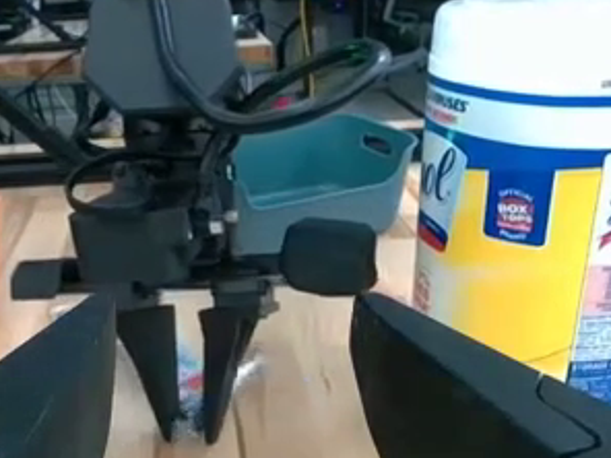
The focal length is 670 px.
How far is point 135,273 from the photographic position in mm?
274

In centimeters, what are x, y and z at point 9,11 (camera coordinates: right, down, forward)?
(-89.1, -66.0, 189.2)

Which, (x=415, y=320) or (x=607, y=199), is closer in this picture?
(x=415, y=320)

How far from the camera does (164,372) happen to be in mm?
336

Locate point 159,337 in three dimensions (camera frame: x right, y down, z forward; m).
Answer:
(-0.074, 0.055, 0.333)

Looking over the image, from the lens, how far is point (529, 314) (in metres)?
0.29

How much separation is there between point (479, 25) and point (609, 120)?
0.186ft

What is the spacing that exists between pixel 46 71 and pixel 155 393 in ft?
4.74

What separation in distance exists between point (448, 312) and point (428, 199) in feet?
0.17

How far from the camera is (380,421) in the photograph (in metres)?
0.10

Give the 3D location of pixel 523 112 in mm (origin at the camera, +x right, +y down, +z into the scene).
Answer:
(77, -43, 261)

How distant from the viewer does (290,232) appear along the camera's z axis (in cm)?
31.5

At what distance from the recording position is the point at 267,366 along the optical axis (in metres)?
0.41

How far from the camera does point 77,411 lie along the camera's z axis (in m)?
0.08

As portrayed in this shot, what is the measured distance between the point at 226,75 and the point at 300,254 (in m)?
0.09

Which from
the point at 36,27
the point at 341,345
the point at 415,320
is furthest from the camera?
the point at 36,27

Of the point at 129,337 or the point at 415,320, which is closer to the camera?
the point at 415,320

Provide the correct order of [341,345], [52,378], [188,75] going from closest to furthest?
[52,378] → [188,75] → [341,345]

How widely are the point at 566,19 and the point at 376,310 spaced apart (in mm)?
189

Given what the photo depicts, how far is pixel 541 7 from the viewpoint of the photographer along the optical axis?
258 millimetres

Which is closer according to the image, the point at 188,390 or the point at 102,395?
the point at 102,395

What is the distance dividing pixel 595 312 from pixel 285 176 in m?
0.45

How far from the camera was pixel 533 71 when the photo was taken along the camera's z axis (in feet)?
0.84
